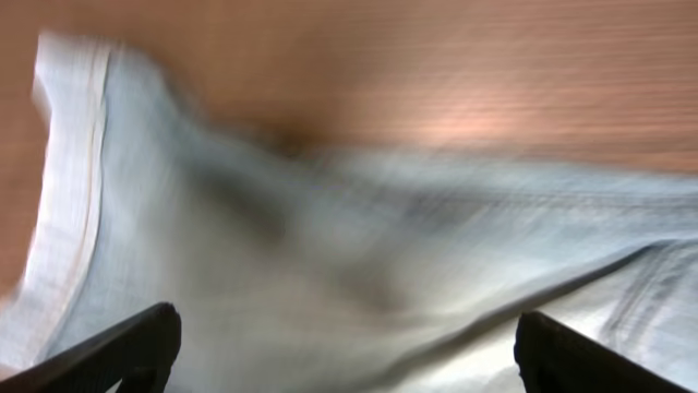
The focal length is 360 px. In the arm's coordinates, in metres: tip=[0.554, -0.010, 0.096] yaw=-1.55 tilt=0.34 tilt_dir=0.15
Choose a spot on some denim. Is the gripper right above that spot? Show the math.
Denim: pixel (350, 265)
Where the gripper would land: (356, 237)
Error right in the picture ≈ -0.003 m
Error up in the picture ≈ -0.016 m
Picture right, in the arm's axes = (cos(yaw), sin(yaw)) = (cos(-1.55), sin(-1.55)) = (0.021, -1.000)
Picture up, in the arm's axes = (-sin(yaw), cos(yaw)) = (1.000, 0.021)
Move = error right · picture right + error up · picture up = -0.003 · (0.021, -1.000) + (-0.016) · (1.000, 0.021) = (-0.016, 0.003) m
New position = tip + move = (0.554, -0.010) + (-0.016, 0.003) = (0.538, -0.007) m
Length of the move = √((-0.016)² + 0.003²) = 0.016 m
Lined up (within 0.02 m)? 0.016 < 0.02, so yes
